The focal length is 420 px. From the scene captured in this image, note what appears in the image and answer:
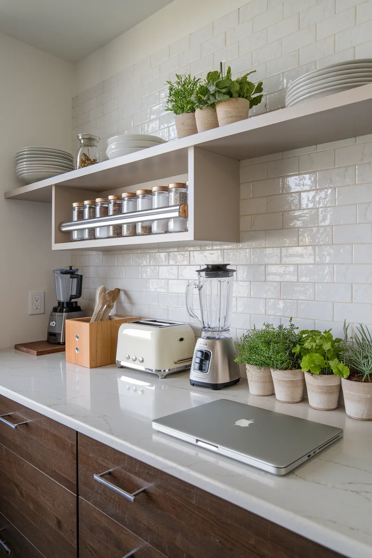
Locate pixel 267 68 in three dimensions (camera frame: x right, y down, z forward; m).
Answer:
(0.32, -0.84, 1.67)

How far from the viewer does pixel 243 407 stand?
1.33m

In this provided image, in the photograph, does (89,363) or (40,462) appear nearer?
(40,462)

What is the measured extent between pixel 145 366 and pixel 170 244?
56cm

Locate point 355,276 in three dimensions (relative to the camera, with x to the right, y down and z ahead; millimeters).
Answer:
(572, -7, 1422)

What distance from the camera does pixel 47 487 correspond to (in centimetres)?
142

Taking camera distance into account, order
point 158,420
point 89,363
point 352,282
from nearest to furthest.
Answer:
point 158,420 → point 352,282 → point 89,363

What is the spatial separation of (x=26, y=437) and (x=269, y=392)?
2.96 feet

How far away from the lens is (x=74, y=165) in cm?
227

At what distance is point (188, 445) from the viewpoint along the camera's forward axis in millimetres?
1073

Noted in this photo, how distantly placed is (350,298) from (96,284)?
1562 millimetres

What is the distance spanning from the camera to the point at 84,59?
265 cm

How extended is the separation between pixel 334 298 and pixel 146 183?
115cm

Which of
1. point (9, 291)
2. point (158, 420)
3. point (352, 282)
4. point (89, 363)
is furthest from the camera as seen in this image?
point (9, 291)

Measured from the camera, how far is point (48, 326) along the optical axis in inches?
98.3

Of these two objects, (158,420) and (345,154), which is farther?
(345,154)

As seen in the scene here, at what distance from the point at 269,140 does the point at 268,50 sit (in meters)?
0.46

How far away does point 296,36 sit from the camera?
1576 millimetres

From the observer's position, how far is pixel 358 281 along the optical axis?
1.41m

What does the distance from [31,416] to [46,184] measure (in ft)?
4.00

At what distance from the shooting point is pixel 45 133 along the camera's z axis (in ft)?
8.58

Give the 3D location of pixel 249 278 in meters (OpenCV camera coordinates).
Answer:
(0.26, 0.00, 1.74)

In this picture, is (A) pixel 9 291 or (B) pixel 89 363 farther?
(A) pixel 9 291
